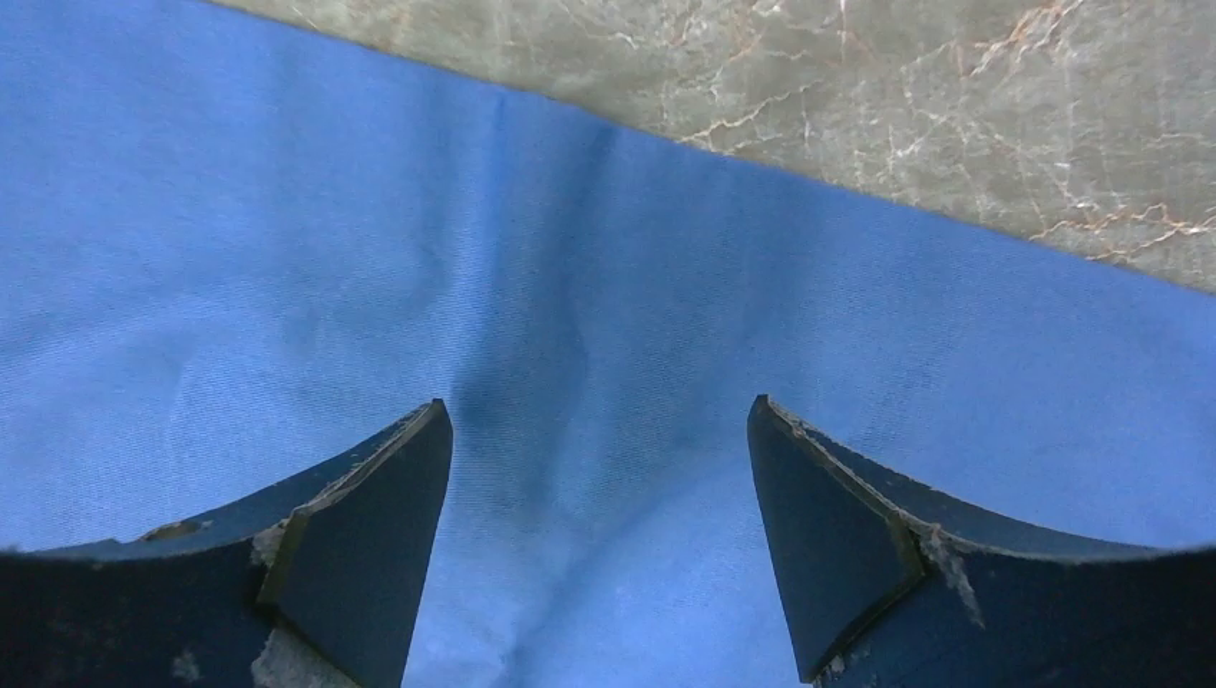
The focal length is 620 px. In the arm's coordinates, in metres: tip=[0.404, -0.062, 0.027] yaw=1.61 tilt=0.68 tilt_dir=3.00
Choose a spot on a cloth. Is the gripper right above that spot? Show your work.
Cloth: at (331, 235)
Spot straight below the gripper: (590, 395)
Gap right in the picture ≈ -0.062 m
Gap up in the picture ≈ 0.043 m
Picture right, in the arm's axes = (cos(yaw), sin(yaw)) = (cos(1.61), sin(1.61)) = (-0.039, 0.999)
Picture up, in the arm's axes = (-sin(yaw), cos(yaw)) = (-0.999, -0.039)
Move = gap right × picture right + gap up × picture up = -0.062 × (-0.039, 0.999) + 0.043 × (-0.999, -0.039) = (-0.041, -0.064) m
Target = tip + move = (0.404, -0.062) + (-0.041, -0.064) = (0.363, -0.126) m
Distance to move = √((-0.041)² + (-0.064)²) = 0.076 m
Lined up (within 0.02 m)? 0.076 ≥ 0.02, so no
